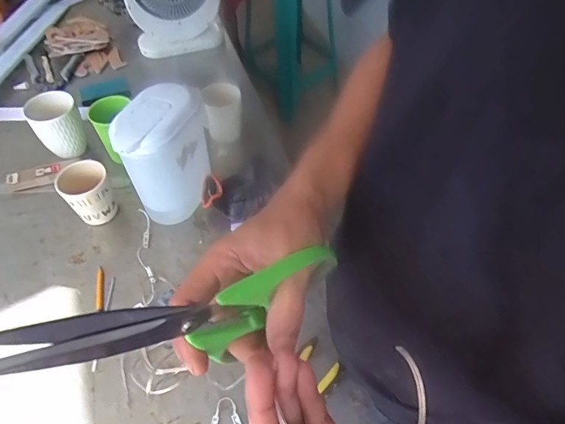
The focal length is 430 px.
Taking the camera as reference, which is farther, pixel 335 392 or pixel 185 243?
pixel 185 243

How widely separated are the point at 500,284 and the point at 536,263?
0.037 metres

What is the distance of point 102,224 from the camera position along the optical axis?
0.733 metres

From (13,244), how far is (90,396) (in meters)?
0.321

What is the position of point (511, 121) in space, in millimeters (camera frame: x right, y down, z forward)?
(119, -47, 219)

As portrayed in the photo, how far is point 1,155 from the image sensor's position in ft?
2.838

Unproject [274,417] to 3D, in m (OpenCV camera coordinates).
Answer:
(-0.004, 0.107, 0.226)

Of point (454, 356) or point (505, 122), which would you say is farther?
point (454, 356)

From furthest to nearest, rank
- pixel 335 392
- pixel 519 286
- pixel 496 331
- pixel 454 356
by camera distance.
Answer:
pixel 335 392 → pixel 454 356 → pixel 496 331 → pixel 519 286

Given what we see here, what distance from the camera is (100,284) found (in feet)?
2.111

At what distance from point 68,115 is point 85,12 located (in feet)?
2.238

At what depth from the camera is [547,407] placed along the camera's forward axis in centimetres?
27.3

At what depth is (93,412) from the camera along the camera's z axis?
1.807ft

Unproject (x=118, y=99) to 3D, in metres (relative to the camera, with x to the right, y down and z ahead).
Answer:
(-0.299, -0.207, 0.790)

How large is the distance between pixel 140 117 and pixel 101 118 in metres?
0.213

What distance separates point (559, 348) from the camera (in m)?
0.232

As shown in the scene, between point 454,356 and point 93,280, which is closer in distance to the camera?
point 454,356

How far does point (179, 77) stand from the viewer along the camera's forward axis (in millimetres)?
1083

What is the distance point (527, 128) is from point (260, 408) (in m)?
0.197

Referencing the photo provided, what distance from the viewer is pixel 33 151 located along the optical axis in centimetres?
85.1

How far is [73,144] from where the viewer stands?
79.7 centimetres

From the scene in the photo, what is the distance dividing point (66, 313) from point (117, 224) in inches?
6.43

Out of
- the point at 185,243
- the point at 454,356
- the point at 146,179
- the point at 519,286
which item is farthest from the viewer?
the point at 185,243
